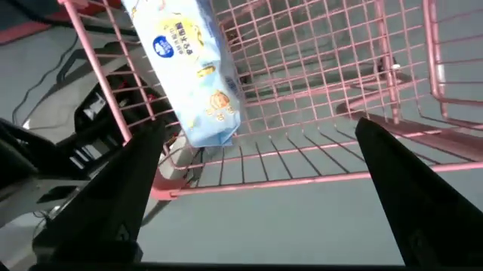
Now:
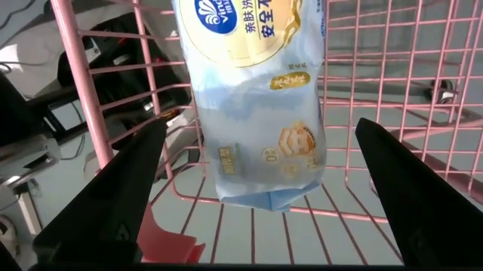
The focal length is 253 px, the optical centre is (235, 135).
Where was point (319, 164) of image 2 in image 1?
[235, 110]
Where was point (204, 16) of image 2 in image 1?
[159, 52]
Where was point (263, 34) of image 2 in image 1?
[188, 53]
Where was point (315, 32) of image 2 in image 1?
[213, 46]
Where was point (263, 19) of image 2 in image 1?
[186, 47]
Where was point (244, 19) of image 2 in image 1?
[177, 49]
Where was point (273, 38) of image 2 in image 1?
[193, 54]
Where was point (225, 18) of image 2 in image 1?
[168, 50]
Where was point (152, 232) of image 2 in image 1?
[161, 179]
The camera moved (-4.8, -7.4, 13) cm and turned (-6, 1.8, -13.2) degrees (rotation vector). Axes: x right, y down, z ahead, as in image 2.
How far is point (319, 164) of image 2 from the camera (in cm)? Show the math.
Same point in image 1: (235, 110)
Lens distortion: small
Without the rotation = (235, 110) rotated by (6, -1.8, 13.2) degrees = (236, 83)
Disparity in x = 236 - 319 = -83 px
Pixels from centre = 236 - 235 = 1 px
Depth = (focal length * move right - pixels from centre * move ahead) / disparity = (253 * (-4.8) - 1 * 13) / (-83) = (-1214.4 - 13) / (-83) = -1227.4 / (-83) = 14.8 cm
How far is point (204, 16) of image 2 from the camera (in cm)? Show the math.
Same point in image 1: (159, 52)
Lens distortion: small
Without the rotation = (159, 52) rotated by (6, -1.8, 13.2) degrees = (172, 4)
Disparity in x = 172 - 204 = -32 px
Pixels from centre = 172 - 235 = -63 px
Depth = (focal length * move right - pixels from centre * move ahead) / disparity = (253 * (-4.8) - (-63) * 13) / (-32) = (-1214.4 - (-819)) / (-32) = -395.4 / (-32) = 12.4 cm
